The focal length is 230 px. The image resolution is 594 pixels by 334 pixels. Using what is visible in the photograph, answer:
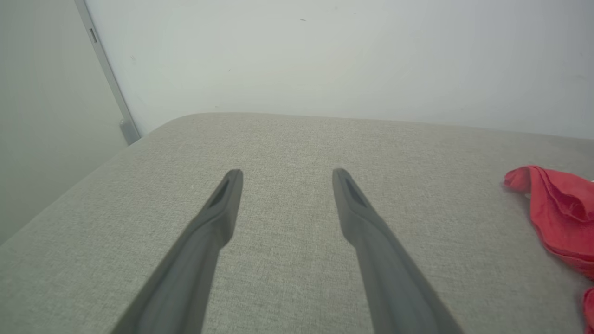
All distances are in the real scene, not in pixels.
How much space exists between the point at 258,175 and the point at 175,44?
21.98 inches

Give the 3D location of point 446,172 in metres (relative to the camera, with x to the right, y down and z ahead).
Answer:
(0.191, 0.016, 0.282)

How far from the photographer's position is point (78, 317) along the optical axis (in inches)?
6.63

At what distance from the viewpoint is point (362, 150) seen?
13.01 inches

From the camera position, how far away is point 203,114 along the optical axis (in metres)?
0.511

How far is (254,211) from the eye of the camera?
0.243m

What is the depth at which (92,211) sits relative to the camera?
0.849ft

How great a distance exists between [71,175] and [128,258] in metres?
0.650

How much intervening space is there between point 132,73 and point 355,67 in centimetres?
68.0

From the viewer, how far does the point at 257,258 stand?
0.658 ft

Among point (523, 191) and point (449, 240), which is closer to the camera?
point (449, 240)

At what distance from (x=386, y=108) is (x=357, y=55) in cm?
16.3

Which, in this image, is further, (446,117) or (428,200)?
(446,117)

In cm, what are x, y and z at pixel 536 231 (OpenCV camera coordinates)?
(23.3, 6.9, 20.6)

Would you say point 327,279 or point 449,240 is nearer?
point 327,279

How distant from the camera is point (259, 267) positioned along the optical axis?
0.638ft

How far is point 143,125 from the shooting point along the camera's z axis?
0.825 m
